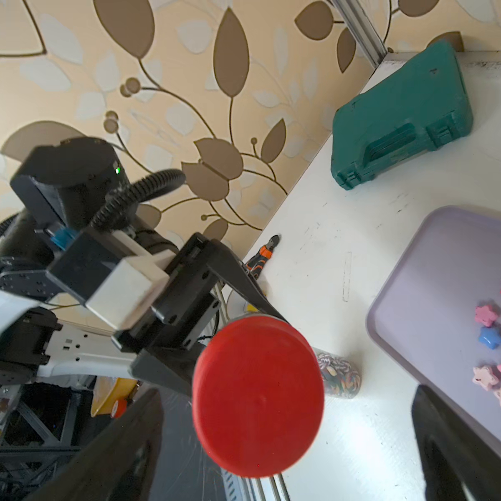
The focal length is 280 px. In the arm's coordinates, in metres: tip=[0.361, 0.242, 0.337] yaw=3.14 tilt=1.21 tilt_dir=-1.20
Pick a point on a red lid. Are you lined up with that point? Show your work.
Red lid: at (258, 385)
Where the gripper would land if lowered straight down: (497, 436)
Error right in the picture ≈ -0.030 m
Error up in the picture ≈ 0.011 m
Picture right, in the arm's axes = (cos(yaw), sin(yaw)) = (cos(3.14), sin(3.14)) = (-1.000, 0.002)
Picture up, in the arm's axes = (-sin(yaw), cos(yaw)) = (-0.002, -1.000)
Move = error right · picture right + error up · picture up = -0.030 · (-1.000, 0.002) + 0.011 · (-0.002, -1.000) = (0.030, -0.011) m
Goal = tip + move = (0.361, 0.242) + (0.030, -0.011) = (0.391, 0.231) m
Distance to move = √(0.030² + (-0.011)²) = 0.032 m
Lined up (within 0.02 m)? 0.032 ≥ 0.02, so no
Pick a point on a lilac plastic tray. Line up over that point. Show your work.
Lilac plastic tray: at (466, 249)
Where the gripper would land if lowered straight down: (497, 436)
Error right in the picture ≈ 0.038 m (as if seen from straight overhead; perspective puts the point's pixel left of the landing spot)
Error up in the picture ≈ 0.196 m
Picture right, in the arm's axes = (cos(yaw), sin(yaw)) = (cos(3.14), sin(3.14)) = (-1.000, 0.002)
Picture up, in the arm's axes = (-sin(yaw), cos(yaw)) = (-0.002, -1.000)
Move = error right · picture right + error up · picture up = 0.038 · (-1.000, 0.002) + 0.196 · (-0.002, -1.000) = (-0.038, -0.196) m
Goal = tip + move = (0.361, 0.242) + (-0.038, -0.196) = (0.323, 0.046) m
Distance to move = √((-0.038)² + (-0.196)²) = 0.200 m
Already lined up (within 0.02 m)? 0.200 ≥ 0.02, so no
